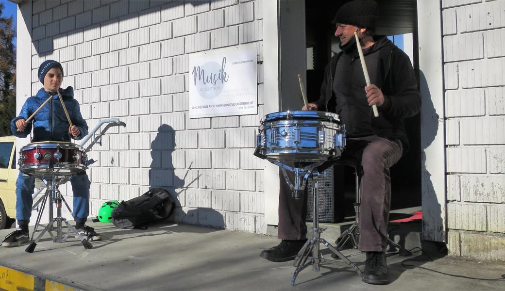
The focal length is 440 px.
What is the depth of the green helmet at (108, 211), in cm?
577.0
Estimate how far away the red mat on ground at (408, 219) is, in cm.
461.7
